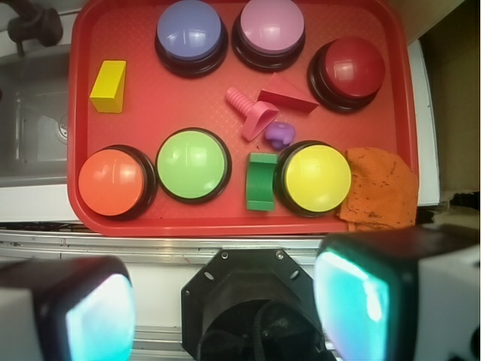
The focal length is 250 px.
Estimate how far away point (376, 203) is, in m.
0.258
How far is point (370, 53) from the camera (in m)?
0.263
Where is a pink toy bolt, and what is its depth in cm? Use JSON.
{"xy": [249, 113], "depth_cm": 26.1}
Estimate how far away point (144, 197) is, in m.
0.261
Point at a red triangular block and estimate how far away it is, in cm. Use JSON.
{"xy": [288, 96], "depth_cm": 26.3}
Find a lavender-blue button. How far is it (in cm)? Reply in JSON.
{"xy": [192, 31], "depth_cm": 26.1}
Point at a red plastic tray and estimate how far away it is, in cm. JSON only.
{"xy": [142, 98], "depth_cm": 29.1}
